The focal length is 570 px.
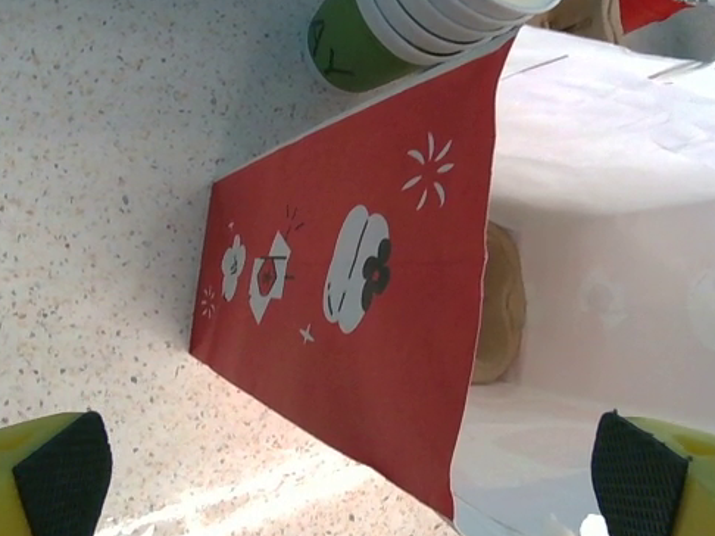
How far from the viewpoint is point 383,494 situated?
412mm

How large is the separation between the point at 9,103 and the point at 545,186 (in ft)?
0.986

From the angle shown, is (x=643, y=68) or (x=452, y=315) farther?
(x=643, y=68)

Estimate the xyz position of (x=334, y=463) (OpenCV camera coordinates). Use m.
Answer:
(-0.016, 0.131, 0.394)

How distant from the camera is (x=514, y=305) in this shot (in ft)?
1.301

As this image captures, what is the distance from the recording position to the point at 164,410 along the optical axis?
341 millimetres

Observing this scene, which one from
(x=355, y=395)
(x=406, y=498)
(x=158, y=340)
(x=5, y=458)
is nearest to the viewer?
(x=5, y=458)

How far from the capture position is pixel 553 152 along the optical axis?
0.866 ft

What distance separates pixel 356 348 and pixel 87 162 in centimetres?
23.6

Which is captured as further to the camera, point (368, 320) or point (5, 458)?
point (368, 320)

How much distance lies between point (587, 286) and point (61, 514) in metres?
0.327

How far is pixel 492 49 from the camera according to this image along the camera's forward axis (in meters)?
0.137

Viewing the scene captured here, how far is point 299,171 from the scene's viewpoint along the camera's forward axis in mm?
232

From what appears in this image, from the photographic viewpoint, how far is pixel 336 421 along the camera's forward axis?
0.172 meters

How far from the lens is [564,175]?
0.971 ft

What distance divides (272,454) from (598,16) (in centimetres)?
37.6

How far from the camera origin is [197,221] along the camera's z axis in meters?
0.355

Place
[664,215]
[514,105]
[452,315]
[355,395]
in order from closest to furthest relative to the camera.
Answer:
[452,315]
[355,395]
[514,105]
[664,215]

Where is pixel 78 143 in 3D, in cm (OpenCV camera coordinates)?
(-16.1, -7.2, 32.2)

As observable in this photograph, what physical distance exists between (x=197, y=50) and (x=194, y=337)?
0.597ft

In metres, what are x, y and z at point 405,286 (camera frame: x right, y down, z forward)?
(0.013, 0.005, 0.153)

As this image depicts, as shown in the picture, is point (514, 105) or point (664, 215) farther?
point (664, 215)

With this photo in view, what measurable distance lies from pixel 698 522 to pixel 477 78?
4.13 inches
